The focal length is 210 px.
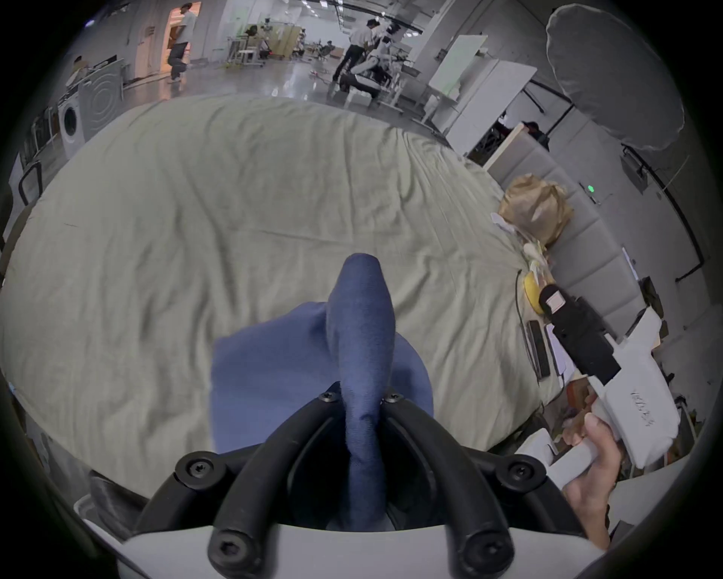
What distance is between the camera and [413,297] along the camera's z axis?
32.7cm

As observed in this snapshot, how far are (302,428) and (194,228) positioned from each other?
0.30 meters

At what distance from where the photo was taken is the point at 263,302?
0.769ft

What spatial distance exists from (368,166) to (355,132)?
0.22m

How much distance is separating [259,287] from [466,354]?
0.33 meters

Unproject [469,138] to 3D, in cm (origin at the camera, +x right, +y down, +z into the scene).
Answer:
(139.9, -198.7, 210.9)

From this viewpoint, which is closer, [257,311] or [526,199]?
[257,311]

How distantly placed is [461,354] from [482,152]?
13.469 feet

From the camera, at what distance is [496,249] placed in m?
0.53

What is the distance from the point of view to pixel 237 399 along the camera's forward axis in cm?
16.2

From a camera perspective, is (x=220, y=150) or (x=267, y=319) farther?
(x=220, y=150)

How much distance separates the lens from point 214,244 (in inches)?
9.34

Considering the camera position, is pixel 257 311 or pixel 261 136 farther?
pixel 261 136

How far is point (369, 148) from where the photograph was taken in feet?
1.73

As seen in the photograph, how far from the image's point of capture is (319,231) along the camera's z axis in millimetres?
315

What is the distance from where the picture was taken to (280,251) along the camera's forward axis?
27.4cm

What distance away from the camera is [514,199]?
626 millimetres

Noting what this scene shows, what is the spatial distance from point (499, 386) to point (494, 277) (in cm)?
26.3

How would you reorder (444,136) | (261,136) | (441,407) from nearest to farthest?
(441,407) → (261,136) → (444,136)

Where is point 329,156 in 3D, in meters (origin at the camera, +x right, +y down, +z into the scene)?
(-0.075, -0.310, 0.432)

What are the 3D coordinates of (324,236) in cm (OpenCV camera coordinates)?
(-5.7, -8.1, 31.4)

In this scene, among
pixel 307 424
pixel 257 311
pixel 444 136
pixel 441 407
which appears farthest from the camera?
pixel 444 136

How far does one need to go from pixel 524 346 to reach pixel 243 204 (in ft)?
2.08
